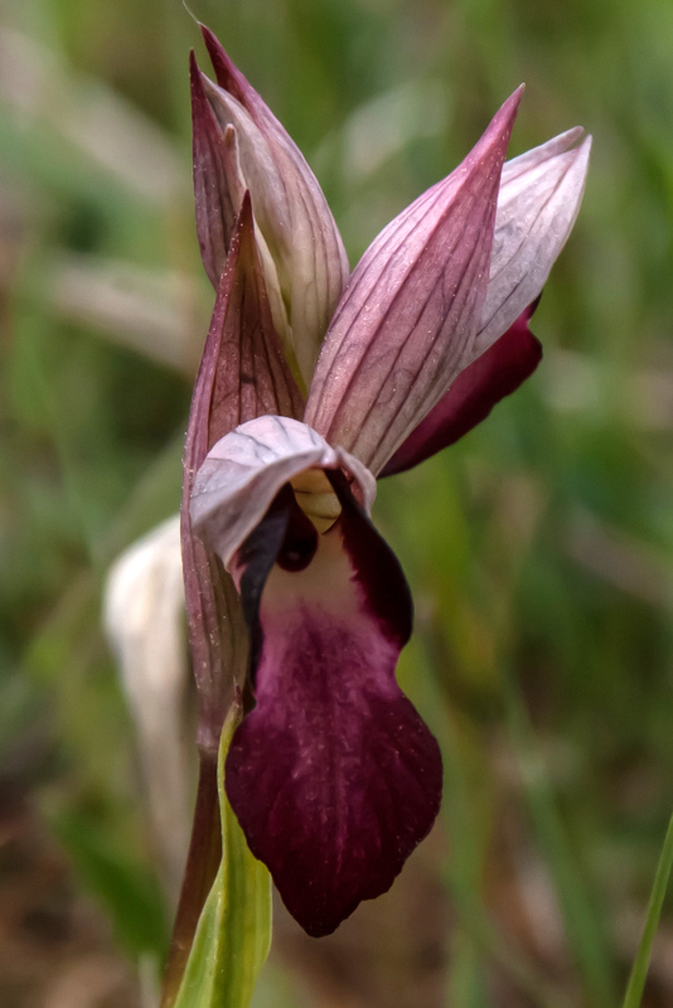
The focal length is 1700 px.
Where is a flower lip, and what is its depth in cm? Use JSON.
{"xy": [332, 727], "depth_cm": 11.0}
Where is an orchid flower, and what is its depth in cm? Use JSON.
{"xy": [320, 464], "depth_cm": 10.7}
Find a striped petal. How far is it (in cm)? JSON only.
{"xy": [411, 308], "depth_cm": 11.8}
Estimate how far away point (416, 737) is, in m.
0.111
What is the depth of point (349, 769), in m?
0.109
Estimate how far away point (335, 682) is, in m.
0.111
